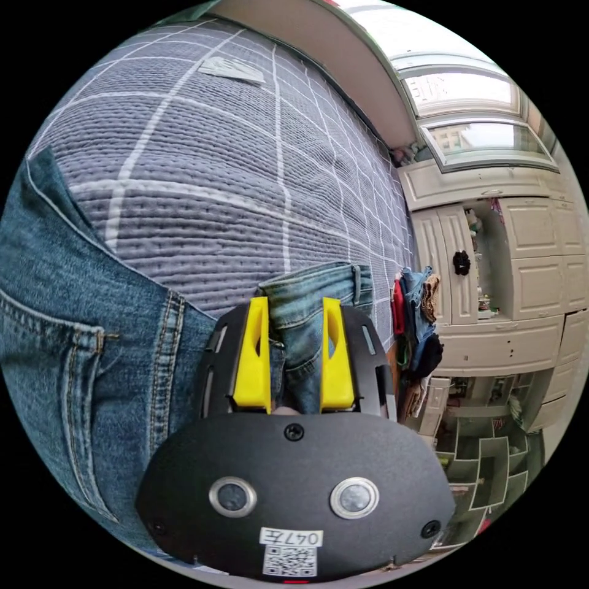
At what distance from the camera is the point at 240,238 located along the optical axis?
233mm

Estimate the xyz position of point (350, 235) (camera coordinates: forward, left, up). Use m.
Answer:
(0.504, -0.170, 0.195)

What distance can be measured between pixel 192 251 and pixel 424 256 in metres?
2.24

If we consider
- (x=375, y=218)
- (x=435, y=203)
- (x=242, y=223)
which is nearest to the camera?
(x=242, y=223)

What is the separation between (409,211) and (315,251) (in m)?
2.08

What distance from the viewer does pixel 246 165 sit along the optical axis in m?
0.24

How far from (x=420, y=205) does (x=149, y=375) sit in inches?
95.01

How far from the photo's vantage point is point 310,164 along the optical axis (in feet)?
1.26

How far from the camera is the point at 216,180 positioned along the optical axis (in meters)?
0.19

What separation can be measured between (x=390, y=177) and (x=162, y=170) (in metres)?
2.21

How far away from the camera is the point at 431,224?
1530mm

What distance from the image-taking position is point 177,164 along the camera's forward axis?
15.4cm

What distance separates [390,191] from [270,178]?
61.79 inches

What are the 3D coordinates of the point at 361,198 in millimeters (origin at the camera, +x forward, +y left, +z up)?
(676, -300, 454)

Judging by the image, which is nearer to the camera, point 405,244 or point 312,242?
point 312,242

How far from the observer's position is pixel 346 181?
0.54 metres

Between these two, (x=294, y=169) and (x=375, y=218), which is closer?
(x=294, y=169)

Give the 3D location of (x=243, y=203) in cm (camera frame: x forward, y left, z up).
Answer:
(22.6, 7.7, 14.0)

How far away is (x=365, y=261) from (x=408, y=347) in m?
0.78

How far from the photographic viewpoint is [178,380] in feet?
0.39

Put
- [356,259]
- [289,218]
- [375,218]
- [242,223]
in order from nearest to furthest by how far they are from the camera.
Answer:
[242,223], [289,218], [356,259], [375,218]

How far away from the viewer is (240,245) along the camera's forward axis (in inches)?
9.24

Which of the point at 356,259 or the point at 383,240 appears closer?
the point at 356,259
